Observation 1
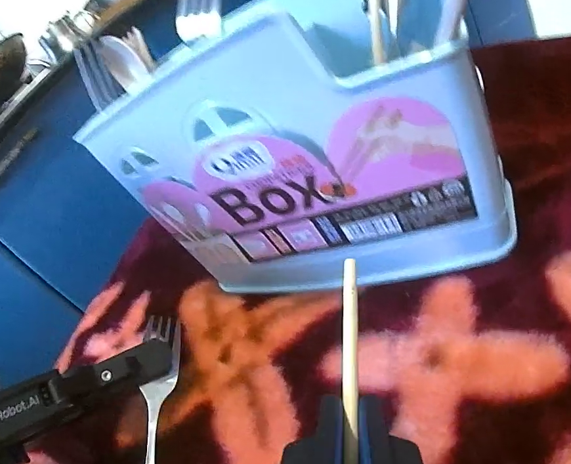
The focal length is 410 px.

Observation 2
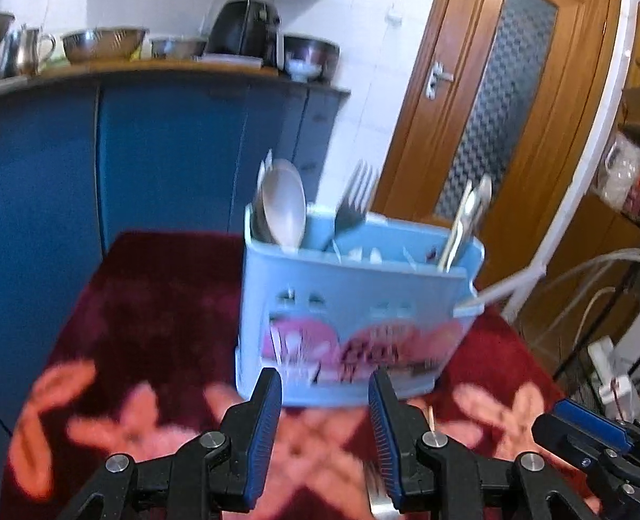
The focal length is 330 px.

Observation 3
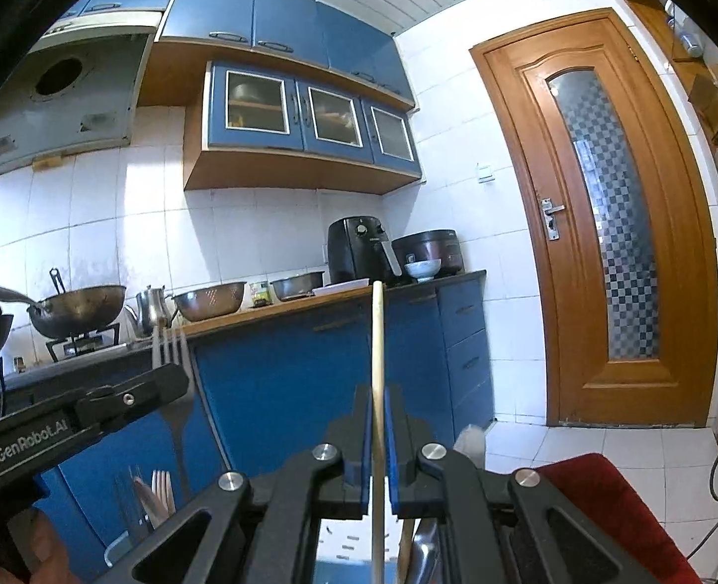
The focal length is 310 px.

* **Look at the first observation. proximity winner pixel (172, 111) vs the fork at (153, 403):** pixel (172, 111)
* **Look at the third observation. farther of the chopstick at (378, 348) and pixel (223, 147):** pixel (223, 147)
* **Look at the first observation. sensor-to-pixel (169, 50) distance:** 63 cm
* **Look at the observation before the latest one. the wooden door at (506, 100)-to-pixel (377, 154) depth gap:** 35 cm
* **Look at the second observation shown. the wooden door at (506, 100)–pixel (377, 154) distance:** 70 cm
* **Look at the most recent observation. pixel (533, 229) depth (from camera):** 116 cm
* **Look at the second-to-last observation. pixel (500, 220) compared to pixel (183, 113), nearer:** pixel (183, 113)
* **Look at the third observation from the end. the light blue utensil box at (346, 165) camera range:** 16 cm
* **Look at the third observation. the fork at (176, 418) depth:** 13 cm
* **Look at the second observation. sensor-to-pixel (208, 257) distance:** 41 cm
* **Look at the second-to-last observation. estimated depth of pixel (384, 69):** 134 cm
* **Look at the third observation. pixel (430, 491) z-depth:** 7 cm
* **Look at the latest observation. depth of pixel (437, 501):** 6 cm
